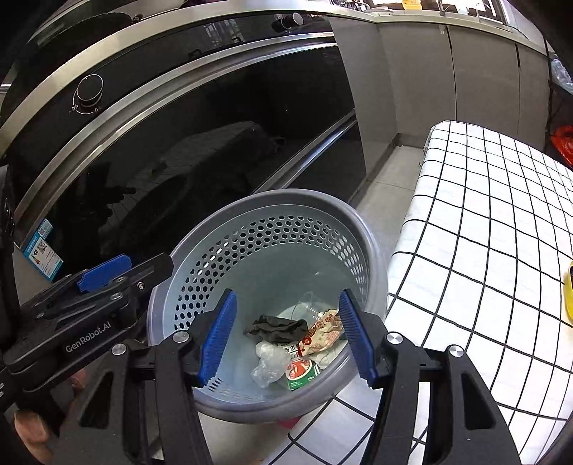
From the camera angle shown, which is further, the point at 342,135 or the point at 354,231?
the point at 342,135

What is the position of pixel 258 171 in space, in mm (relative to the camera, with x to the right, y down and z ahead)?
(-61, -153, 443)

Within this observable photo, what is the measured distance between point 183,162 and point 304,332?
1.145ft

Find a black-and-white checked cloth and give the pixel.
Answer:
(484,250)

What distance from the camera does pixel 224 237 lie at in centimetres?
31.8

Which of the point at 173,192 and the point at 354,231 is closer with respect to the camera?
the point at 354,231

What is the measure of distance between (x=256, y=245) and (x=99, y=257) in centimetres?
26.6

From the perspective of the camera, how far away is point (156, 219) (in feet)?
1.035

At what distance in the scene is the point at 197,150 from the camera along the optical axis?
1.072 feet

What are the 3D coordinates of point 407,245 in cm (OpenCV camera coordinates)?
(11.8, 0.1, 19.5)

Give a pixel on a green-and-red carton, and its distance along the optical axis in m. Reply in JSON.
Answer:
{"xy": [301, 372], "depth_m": 0.336}

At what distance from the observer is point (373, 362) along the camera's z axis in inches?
2.63

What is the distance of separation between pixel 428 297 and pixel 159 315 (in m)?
0.284

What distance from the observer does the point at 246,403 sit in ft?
0.427

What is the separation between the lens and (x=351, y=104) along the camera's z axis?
2.020 ft

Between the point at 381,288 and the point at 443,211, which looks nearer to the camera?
the point at 381,288

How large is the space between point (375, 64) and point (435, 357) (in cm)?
107.1

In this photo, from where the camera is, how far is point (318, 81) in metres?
0.471

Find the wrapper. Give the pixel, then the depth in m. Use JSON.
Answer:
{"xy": [322, 333], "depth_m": 0.351}

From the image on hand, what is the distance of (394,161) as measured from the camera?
39.29 inches
